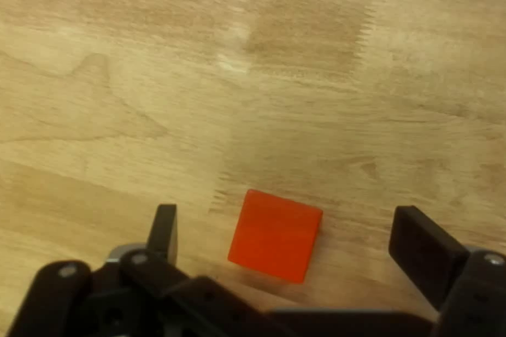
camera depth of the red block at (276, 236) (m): 0.166
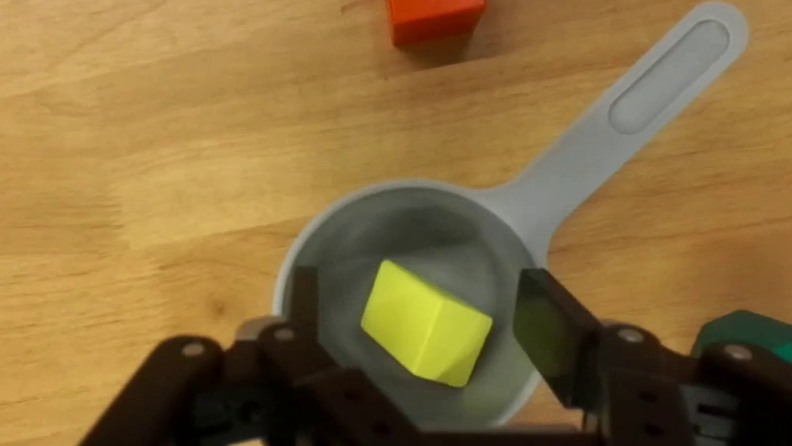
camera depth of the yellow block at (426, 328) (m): 0.180
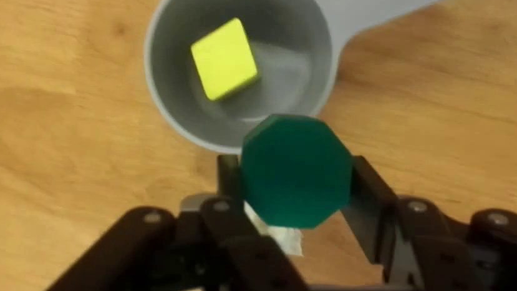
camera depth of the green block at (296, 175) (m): 0.155
